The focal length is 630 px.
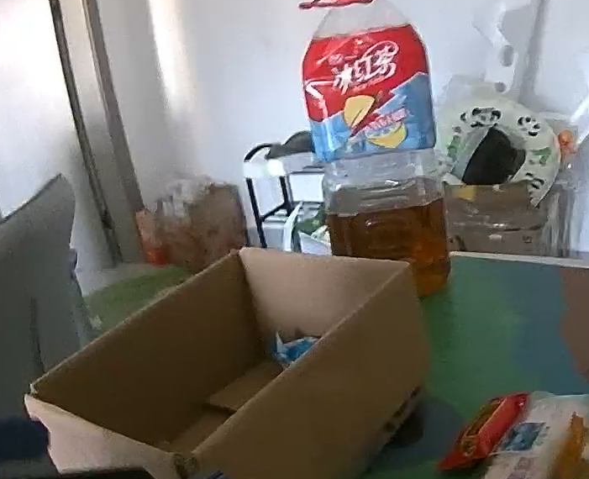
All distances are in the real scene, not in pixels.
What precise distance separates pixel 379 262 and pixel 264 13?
7.098 ft

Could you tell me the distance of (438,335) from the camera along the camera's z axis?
495 millimetres

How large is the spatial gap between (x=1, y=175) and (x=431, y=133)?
3127mm

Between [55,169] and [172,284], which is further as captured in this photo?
[55,169]

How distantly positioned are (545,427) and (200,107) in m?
2.598

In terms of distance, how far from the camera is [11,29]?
9.180 ft

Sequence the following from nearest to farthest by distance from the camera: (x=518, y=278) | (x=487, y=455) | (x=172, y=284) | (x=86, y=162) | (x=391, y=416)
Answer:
(x=487, y=455) → (x=391, y=416) → (x=518, y=278) → (x=172, y=284) → (x=86, y=162)

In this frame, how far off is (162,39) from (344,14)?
2451 mm

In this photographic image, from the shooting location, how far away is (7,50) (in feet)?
9.346

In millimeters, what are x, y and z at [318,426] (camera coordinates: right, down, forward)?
(10, 94, 309)

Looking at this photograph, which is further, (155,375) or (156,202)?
(156,202)

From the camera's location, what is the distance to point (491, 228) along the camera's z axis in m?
1.775

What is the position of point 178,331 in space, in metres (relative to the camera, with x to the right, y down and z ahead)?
(-0.083, 0.062, 0.436)

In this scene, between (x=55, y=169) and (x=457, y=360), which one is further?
(x=55, y=169)

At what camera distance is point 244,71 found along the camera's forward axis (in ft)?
8.299

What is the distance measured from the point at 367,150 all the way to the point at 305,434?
28.0cm

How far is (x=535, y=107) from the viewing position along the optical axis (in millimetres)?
1831

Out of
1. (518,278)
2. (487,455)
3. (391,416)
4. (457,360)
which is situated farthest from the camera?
(518,278)

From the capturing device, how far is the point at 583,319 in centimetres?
46.6

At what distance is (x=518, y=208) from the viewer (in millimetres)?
1712

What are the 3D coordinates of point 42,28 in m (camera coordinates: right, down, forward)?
(-1.249, -1.028, 2.754)

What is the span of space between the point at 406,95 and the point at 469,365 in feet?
0.724

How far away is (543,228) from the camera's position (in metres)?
1.734
